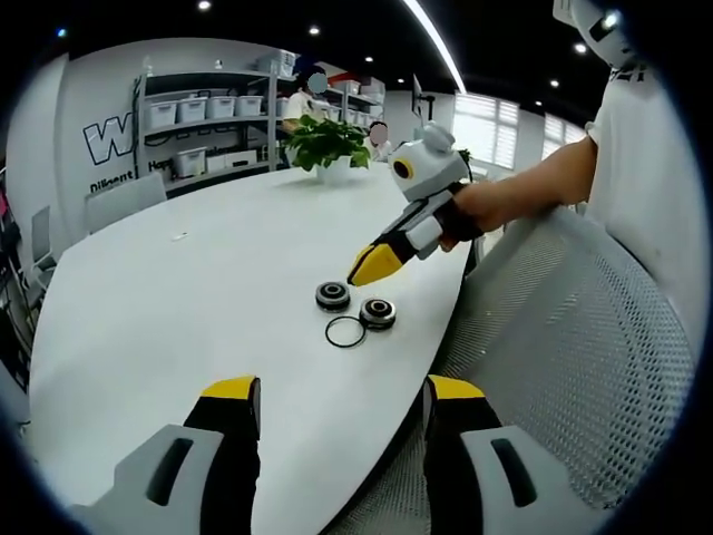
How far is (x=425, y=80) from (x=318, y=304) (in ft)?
19.869

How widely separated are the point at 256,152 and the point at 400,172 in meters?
2.728

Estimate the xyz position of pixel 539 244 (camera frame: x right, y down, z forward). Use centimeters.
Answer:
(23.5, -3.3, 22.4)

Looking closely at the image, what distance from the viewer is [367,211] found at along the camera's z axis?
0.640 meters

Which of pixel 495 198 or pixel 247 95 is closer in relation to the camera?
pixel 495 198

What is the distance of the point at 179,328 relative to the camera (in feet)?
0.758

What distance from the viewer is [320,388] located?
194 millimetres

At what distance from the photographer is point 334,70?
314.8cm

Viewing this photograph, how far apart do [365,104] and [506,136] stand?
3.303 metres

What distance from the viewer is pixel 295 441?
0.146 metres

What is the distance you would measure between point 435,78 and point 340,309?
594.3cm

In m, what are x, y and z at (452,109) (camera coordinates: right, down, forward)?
(2.405, -3.836, 4.252)

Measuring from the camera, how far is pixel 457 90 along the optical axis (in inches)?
155.59

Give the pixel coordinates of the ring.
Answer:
[347,330]

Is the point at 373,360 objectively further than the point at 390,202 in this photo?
No

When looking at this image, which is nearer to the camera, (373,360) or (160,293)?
(373,360)

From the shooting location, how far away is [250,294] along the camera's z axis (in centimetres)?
30.1

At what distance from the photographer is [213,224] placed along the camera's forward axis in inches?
20.68
